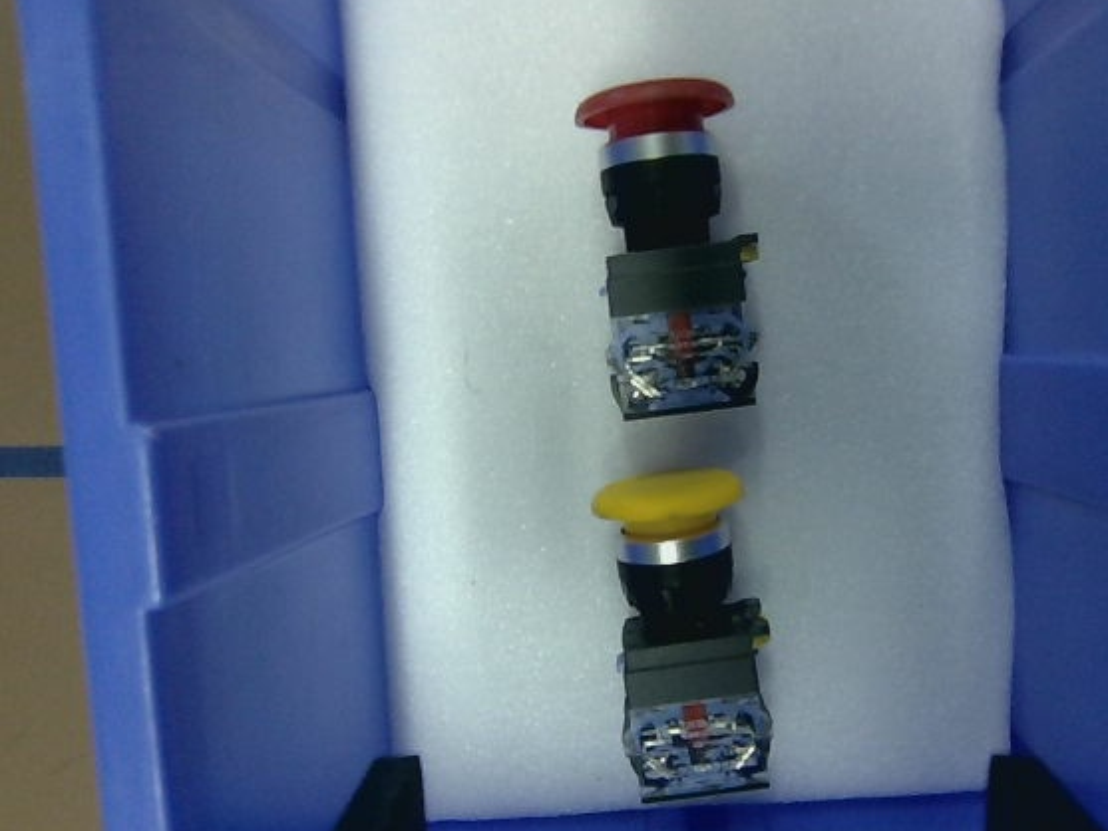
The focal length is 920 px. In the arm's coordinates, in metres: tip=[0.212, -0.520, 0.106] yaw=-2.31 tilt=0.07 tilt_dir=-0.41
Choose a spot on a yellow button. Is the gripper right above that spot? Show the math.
Yellow button: at (661, 503)
Spot straight below the gripper: (701, 662)
Error right in the picture ≈ -0.009 m
Error up in the picture ≈ 0.040 m
Picture right, in the arm's axes = (cos(yaw), sin(yaw)) = (cos(-2.31), sin(-2.31)) = (-0.674, -0.739)
Picture up, in the arm's axes = (-sin(yaw), cos(yaw)) = (0.739, -0.674)
Move = error right × picture right + error up × picture up = -0.009 × (-0.674, -0.739) + 0.040 × (0.739, -0.674) = (0.036, -0.020) m
Target = tip + move = (0.212, -0.520) + (0.036, -0.020) = (0.248, -0.540) m
Distance to move = √(0.036² + (-0.020)²) = 0.041 m
Lined up (within 0.02 m)? 0.041 ≥ 0.02, so no
